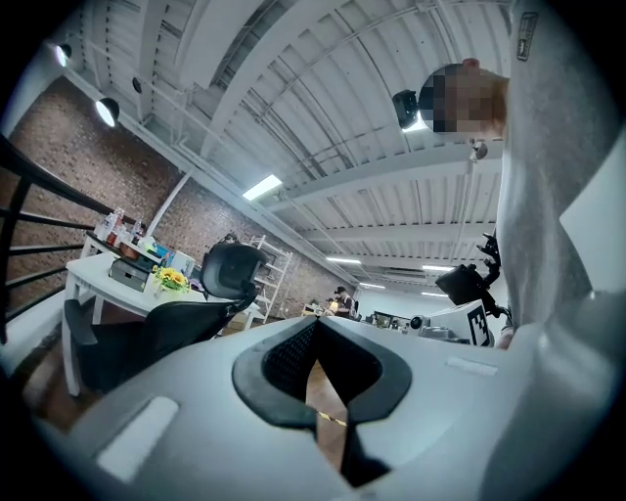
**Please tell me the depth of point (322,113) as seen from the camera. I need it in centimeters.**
144.8

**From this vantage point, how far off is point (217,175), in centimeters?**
276.9

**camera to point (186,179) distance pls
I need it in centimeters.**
242.4

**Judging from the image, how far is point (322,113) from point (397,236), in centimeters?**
260.8

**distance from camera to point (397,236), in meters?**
2.887

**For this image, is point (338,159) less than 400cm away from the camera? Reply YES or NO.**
YES

